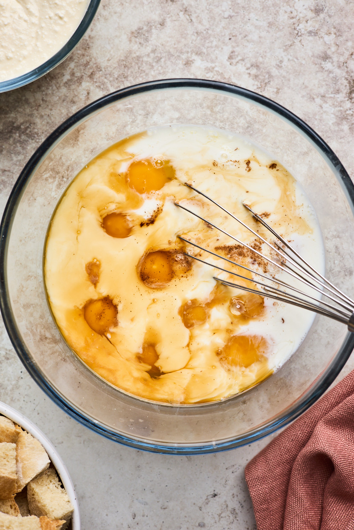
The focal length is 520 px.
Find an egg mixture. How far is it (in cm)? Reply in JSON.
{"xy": [157, 275], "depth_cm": 38.4}
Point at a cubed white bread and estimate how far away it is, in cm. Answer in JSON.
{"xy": [29, 458], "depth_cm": 36.9}
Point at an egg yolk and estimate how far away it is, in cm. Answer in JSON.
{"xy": [243, 351], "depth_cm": 39.0}
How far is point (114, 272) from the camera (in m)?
0.38
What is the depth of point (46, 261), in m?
0.39
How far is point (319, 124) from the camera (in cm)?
42.0
